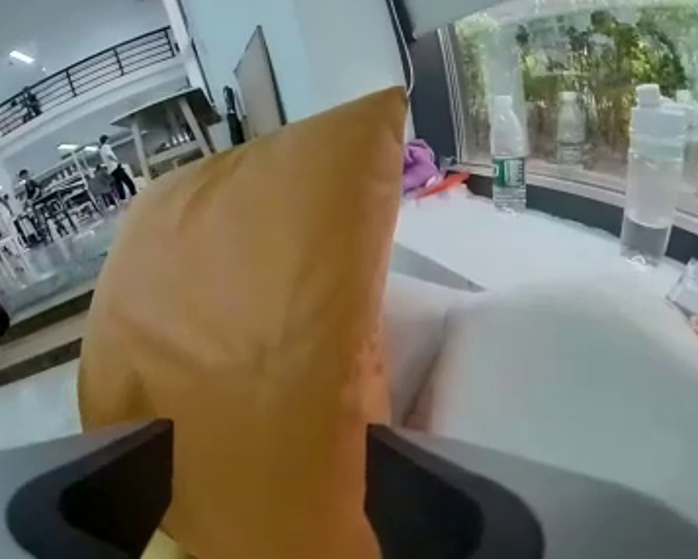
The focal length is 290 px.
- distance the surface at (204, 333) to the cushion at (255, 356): 5.0 cm
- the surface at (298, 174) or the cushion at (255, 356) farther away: the surface at (298, 174)
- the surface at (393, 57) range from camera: 66.0 cm
